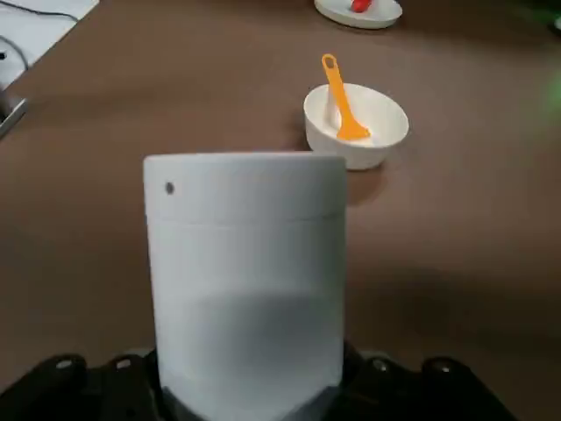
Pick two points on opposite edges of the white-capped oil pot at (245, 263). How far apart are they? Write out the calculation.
Actual size ≈ 5.5 cm
Edges: (152, 286), (344, 286)
Apparent size = 344 - 152 = 192 px
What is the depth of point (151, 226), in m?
0.091
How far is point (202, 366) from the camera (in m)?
0.089
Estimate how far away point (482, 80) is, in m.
0.577
